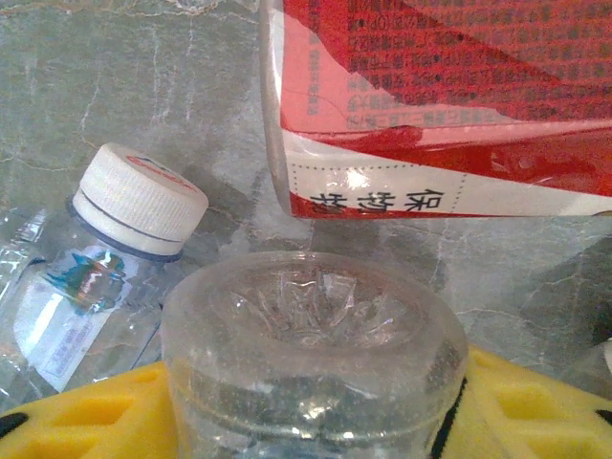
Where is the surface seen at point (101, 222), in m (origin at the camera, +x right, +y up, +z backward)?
(-0.049, 0.002, -0.091)

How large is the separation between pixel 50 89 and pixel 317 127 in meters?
0.12

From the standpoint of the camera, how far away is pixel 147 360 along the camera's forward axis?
13.6 cm

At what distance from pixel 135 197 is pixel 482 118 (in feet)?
0.25

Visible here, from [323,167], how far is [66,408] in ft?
0.21

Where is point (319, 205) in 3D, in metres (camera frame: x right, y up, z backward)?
(0.004, 0.005, -0.073)

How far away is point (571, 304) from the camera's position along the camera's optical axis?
12.4 cm

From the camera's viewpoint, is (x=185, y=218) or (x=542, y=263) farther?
(x=542, y=263)

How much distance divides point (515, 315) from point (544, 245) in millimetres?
25

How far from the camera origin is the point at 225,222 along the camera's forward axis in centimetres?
13.3

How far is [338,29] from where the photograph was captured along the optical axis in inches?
2.40

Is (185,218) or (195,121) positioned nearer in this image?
(185,218)

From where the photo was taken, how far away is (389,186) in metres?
0.07

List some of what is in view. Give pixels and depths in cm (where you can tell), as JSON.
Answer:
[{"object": "clear bottle", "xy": [316, 325]}, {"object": "red-labelled bottle", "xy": [440, 96], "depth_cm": 6.1}]

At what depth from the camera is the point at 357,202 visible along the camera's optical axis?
7.1 centimetres

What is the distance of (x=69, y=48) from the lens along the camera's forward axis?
134 millimetres

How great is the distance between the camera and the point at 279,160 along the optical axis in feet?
0.23

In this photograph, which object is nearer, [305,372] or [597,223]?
[305,372]
